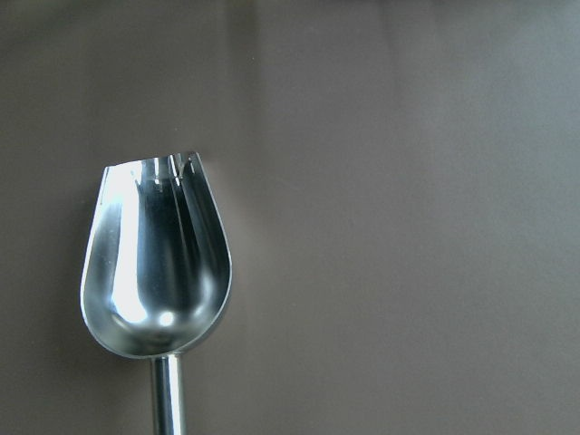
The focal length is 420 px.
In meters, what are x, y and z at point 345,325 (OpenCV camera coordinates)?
(0.037, 0.075, 0.286)

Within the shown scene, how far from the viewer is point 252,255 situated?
0.982 ft

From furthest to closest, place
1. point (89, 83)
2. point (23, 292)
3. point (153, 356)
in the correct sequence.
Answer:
point (89, 83)
point (23, 292)
point (153, 356)

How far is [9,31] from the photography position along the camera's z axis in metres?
0.35

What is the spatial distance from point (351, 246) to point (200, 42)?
200mm

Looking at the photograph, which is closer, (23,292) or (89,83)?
(23,292)

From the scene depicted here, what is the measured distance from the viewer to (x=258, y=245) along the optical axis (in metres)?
0.30

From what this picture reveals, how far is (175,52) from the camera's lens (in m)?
0.33

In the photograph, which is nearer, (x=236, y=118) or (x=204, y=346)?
(x=204, y=346)

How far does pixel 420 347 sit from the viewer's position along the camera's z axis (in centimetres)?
28.0

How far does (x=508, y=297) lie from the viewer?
0.922 feet

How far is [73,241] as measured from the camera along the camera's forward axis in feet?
1.02

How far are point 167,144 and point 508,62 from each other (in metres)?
0.26

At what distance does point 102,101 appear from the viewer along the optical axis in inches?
13.02

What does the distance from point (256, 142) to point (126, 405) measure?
206 mm

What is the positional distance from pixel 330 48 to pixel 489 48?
0.393 feet

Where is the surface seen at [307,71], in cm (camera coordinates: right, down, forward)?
(1.3, -11.2, 32.2)

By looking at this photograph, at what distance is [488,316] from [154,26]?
1.093 ft

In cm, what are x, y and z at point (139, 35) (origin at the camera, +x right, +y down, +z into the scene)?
(-12.3, -14.6, 33.9)

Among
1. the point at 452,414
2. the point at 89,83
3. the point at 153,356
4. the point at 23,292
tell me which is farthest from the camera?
the point at 89,83

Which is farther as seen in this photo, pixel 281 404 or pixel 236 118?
pixel 236 118

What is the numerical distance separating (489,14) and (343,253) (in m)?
0.21

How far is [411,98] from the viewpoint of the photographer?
0.31 metres
